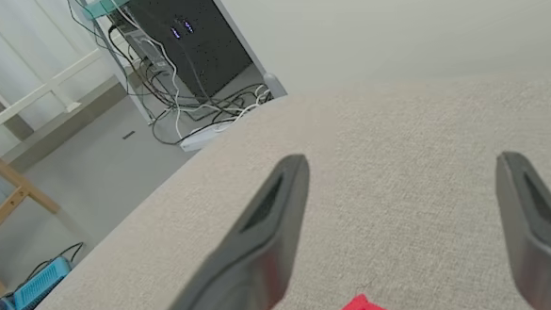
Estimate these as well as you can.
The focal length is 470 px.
**Distance from camera: which is greater, the spot at pixel [89, 161] or the spot at pixel [468, 65]?**
the spot at pixel [89, 161]

**How far does the spot at pixel [328, 284] sit from the spot at pixel [2, 253]?**
~179 centimeters

**Is the spot at pixel [377, 49] at less than 120 centimeters from the camera?**
yes

**Along the viewing direction, how far away is the spot at pixel [328, 284]?**
~30 centimeters

**What's the camera's distance to the spot at pixel [73, 150]?**
~239 centimeters

**What's the depth of the spot at pixel [2, 253] in this frame?**
~182 centimeters

**Does the spot at pixel [144, 123] fall at a range of less than 170 centimeters from the camera?**
no

